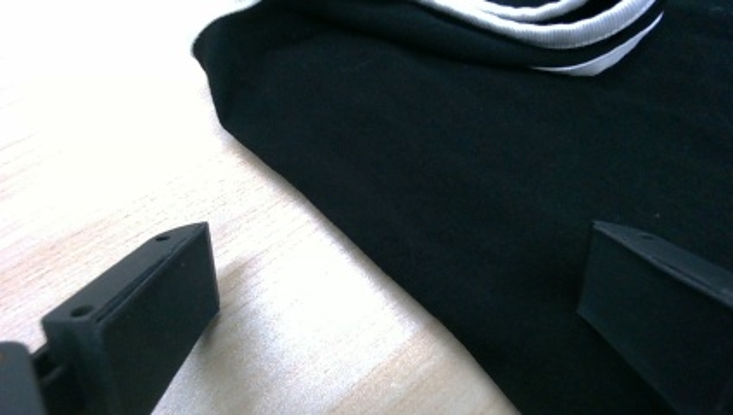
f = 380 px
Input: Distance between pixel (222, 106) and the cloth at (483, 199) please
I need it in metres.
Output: Around 0.082 m.
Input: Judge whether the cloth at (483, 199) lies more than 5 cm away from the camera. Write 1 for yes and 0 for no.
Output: 1
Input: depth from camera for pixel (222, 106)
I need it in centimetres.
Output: Around 11.5 cm.
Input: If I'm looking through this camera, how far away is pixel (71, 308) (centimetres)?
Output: Around 5.4 cm.
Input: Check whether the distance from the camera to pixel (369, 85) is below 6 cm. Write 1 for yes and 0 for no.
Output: 0
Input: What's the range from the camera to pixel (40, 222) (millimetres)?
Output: Around 111 mm.
